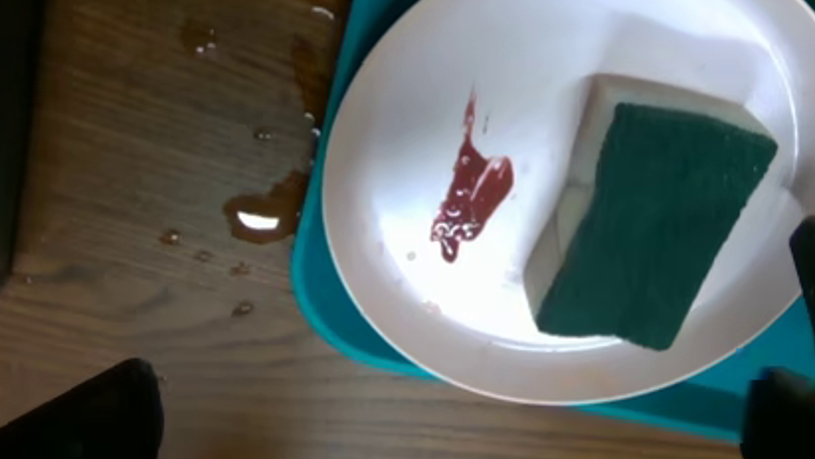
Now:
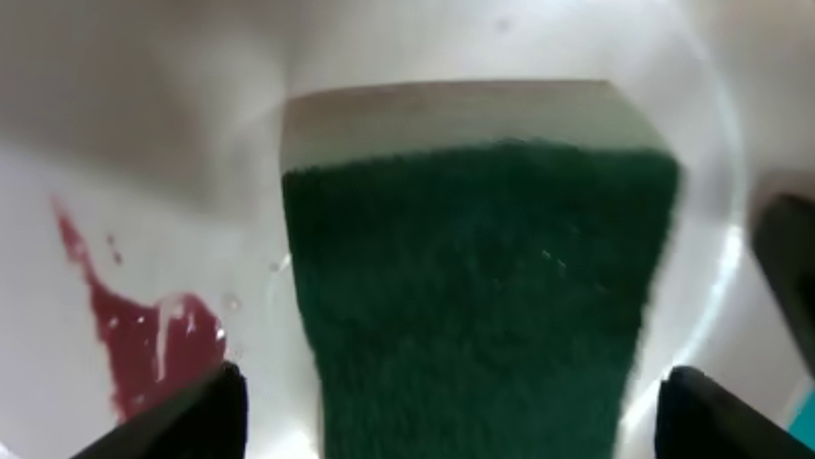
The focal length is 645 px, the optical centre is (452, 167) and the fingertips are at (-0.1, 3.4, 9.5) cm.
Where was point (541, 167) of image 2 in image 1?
[719, 131]
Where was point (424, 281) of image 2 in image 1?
[657, 164]
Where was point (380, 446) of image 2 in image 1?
[604, 239]
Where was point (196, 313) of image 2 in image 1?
[505, 169]
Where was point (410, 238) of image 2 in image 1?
[659, 143]
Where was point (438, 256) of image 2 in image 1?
[667, 154]
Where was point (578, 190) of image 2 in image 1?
[731, 146]
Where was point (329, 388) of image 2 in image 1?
[594, 207]
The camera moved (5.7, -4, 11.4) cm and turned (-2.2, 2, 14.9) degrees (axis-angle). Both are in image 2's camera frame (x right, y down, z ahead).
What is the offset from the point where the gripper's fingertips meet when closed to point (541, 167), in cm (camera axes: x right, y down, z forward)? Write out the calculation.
Same point in image 1: (719, 131)
Lens distortion: small
Corrected for the turn = (719, 131) rotated by (2.2, -2, -14.9) degrees = (673, 43)
Parallax in x = 673 − 541 = 132 px
Pixels from centre = 673 − 452 = 221 px
Depth = (focal length × move right − pixels from centre × move ahead) ÷ parallax = (645 × 5.7 − 221 × 11.4) ÷ 132 = (3676.5 − 2519.4) ÷ 132 = 1157.1 ÷ 132 = 8.8 cm
Right of the camera = (x − centre x) × depth ÷ focal length = (541 − 452) × 8.8 ÷ 645 = 1.2 cm
Down from the camera = (y − centre y) × depth ÷ focal length = (167 − 167) × 8.8 ÷ 645 = 0.0 cm
From the fingertips = (right, down, depth) − fingertips = (1.2, 0.0, 8.8) − (-0.1, 3.4, 9.5) = (1.3, -3.4, -0.7) cm
Is that point where the fingertips would close? no
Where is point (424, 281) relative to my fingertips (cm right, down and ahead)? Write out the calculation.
Same point in image 1: (657, 164)
Lens distortion: small
Corrected for the turn = (657, 164) rotated by (2.2, -2, -14.9) degrees = (622, 90)
Parallax in x = 622 − 424 = 198 px
Pixels from centre = 622 − 452 = 170 px
Depth = (focal length × move right − pixels from centre × move ahead) ÷ parallax = (645 × 5.7 − 170 × 11.4) ÷ 198 = (3676.5 − 1938) ÷ 198 = 1738.5 ÷ 198 = 8.8 cm
Right of the camera = (x − centre x) × depth ÷ focal length = (424 − 452) × 8.8 ÷ 645 = -0.4 cm
Down from the camera = (y − centre y) × depth ÷ focal length = (281 − 167) × 8.8 ÷ 645 = 1.6 cm
From the fingertips = (right, down, depth) − fingertips = (-0.4, 1.6, 8.8) − (-0.1, 3.4, 9.5) = (-0.3, -1.8, -0.7) cm
Is that point where the fingertips would close? no
